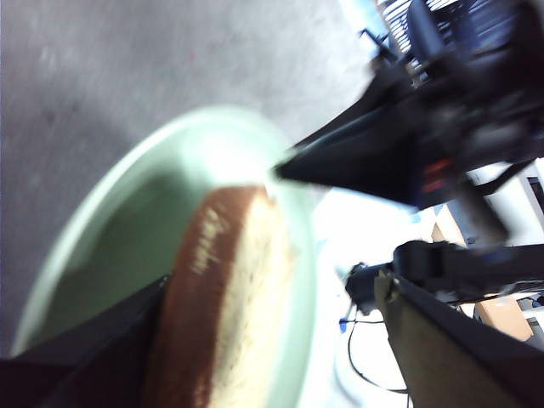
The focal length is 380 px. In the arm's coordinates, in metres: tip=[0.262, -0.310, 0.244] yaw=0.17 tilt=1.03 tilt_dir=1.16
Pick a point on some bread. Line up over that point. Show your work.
Bread: at (239, 290)
Going straight down, the gripper lands at: (278, 282)
Offset right in the image ≈ -0.030 m
Offset up in the image ≈ -0.010 m
Image right, in the arm's axes = (cos(yaw), sin(yaw)) = (cos(0.17), sin(0.17)) = (0.986, 0.169)
Image up, in the arm's axes = (-sin(yaw), cos(yaw)) = (-0.169, 0.986)
Move = offset right · image right + offset up · image up = -0.030 · (0.986, 0.169) + (-0.010) · (-0.169, 0.986) = (-0.028, -0.015) m
Goal = tip + move = (0.262, -0.310) + (-0.028, -0.015) = (0.234, -0.325) m
Distance to move = √((-0.028)² + (-0.015)²) = 0.032 m
Lined up before the move (within 0.02 m)? 0.032 ≥ 0.02, so no
